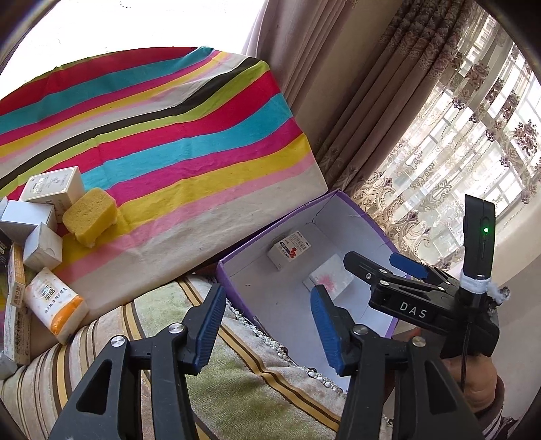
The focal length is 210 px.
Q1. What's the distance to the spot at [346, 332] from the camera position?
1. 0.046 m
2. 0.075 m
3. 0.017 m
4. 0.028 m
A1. 2

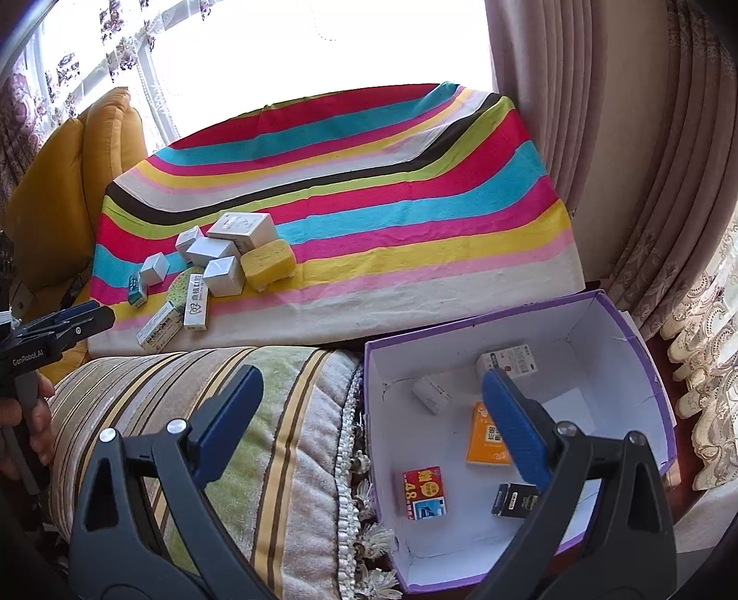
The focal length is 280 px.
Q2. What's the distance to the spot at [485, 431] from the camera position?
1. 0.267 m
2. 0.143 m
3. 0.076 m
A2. 1

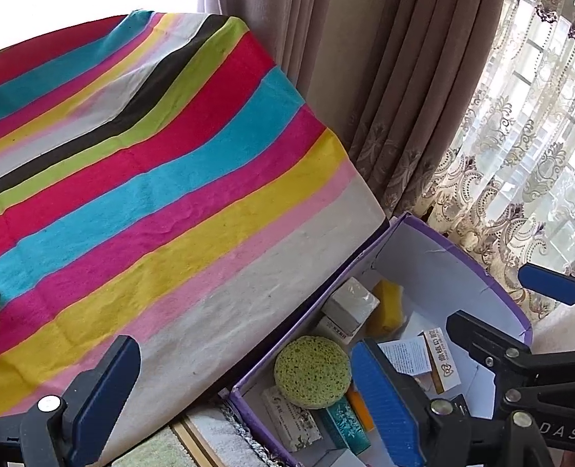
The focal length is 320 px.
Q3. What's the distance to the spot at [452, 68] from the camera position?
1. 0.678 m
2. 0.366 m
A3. 1

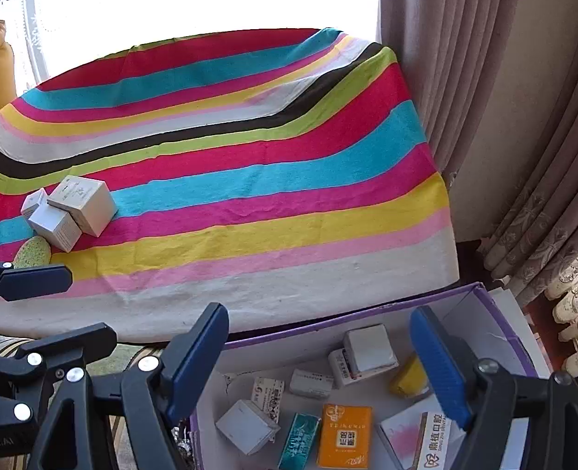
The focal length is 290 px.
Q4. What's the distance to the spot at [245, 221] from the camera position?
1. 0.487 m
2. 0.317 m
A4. 2

